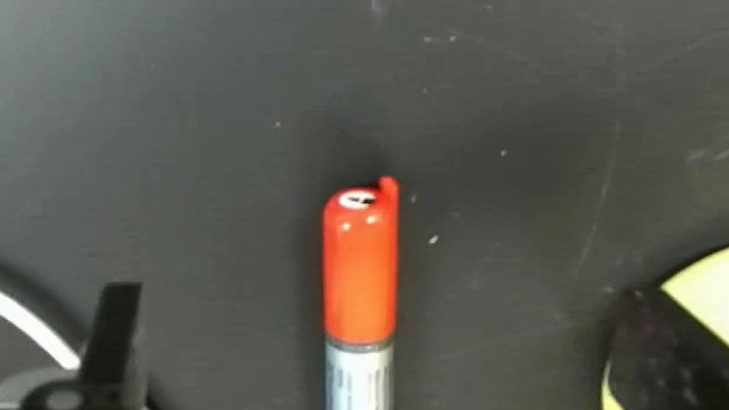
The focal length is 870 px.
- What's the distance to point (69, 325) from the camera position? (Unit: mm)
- Somewhere near 235 mm.
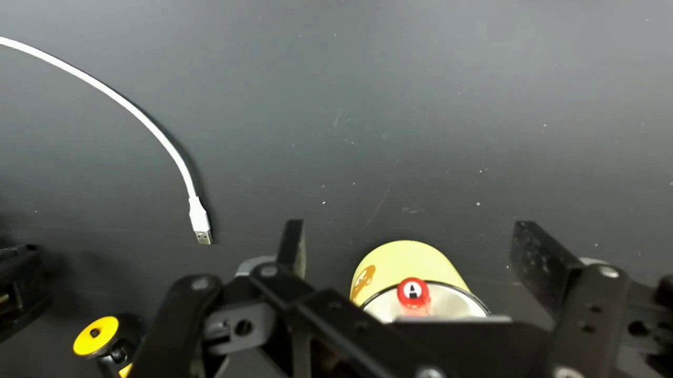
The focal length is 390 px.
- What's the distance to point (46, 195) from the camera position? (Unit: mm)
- Somewhere near 315 mm.
